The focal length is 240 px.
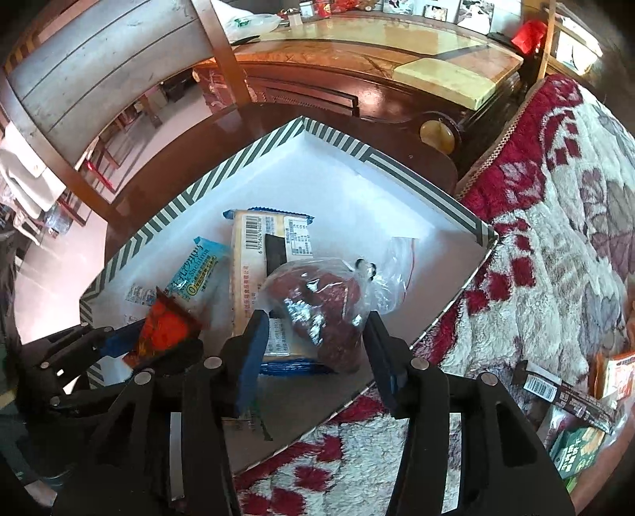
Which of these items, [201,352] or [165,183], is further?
[165,183]

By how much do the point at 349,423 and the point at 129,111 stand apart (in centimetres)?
305.0

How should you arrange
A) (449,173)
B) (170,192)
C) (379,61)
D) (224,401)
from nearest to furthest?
(224,401) → (449,173) → (170,192) → (379,61)

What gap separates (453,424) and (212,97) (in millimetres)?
1506

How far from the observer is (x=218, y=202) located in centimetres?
23.4

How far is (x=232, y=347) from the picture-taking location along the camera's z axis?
87 millimetres

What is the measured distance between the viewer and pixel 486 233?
13.5 centimetres

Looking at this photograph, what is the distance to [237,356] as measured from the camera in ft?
0.267

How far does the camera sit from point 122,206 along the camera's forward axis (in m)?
0.297

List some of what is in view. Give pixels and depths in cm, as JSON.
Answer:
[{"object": "bag", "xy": [318, 306], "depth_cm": 11.8}]

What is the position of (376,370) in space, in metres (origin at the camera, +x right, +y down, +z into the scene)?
(0.025, 0.044, 0.088)

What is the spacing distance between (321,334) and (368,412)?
0.078 metres

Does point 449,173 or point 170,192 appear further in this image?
point 170,192

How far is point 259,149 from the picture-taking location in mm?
227

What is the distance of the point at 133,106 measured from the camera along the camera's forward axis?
1.677m

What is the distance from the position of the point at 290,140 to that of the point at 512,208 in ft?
0.823

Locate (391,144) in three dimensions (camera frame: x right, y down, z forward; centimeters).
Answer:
(8.5, -12.6, 23.7)

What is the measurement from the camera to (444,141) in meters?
0.378
